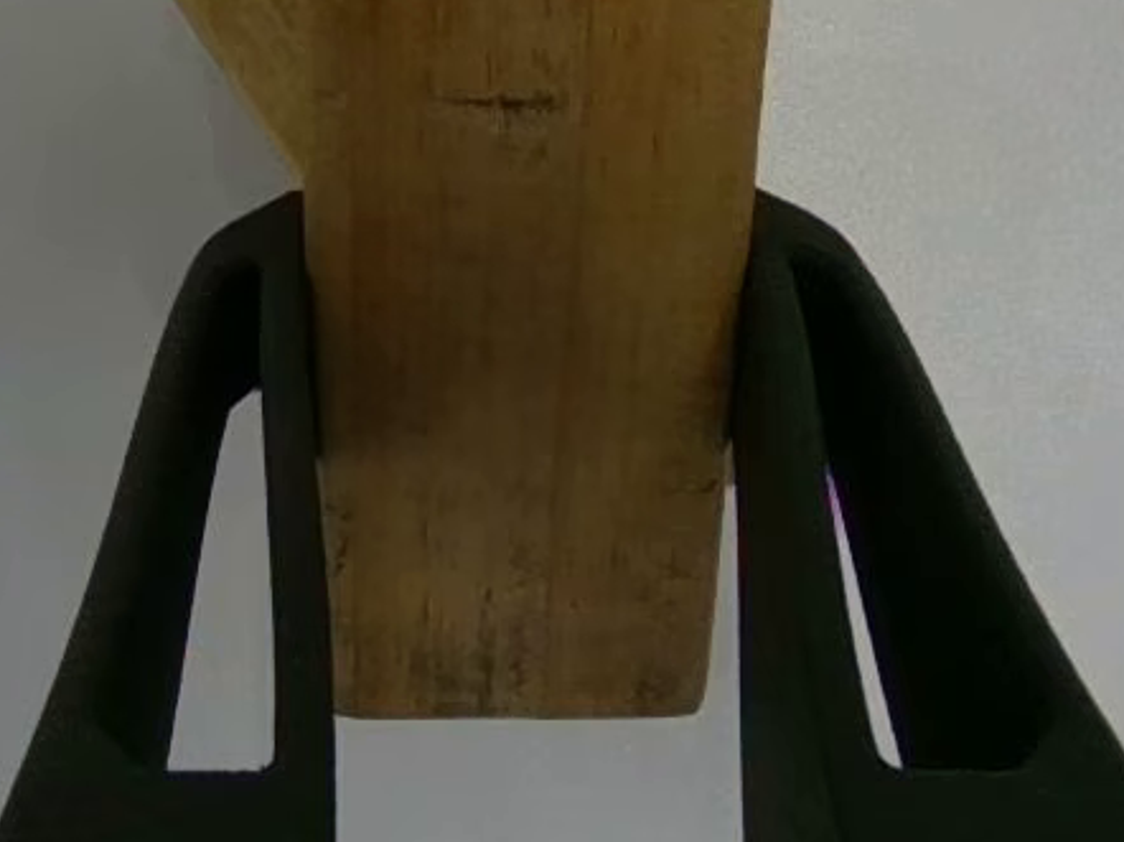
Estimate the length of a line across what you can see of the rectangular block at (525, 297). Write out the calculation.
True span ≈ 3.1 cm
Edges: (313, 296), (736, 299)
Span in pixels = √((736 − 313)² + (299 − 296)²) = 423 px
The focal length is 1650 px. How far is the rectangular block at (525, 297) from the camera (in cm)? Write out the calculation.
Depth = focal length × true span ÷ span in pixels = 1650 × 3.1 ÷ 423 = 12.1 cm
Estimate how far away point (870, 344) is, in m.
0.11
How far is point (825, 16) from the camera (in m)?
0.18
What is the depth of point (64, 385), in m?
0.18
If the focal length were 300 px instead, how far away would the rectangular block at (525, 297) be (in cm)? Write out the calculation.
Depth = focal length × true span ÷ span in pixels = 300 × 3.1 ÷ 423 = 2.2 cm
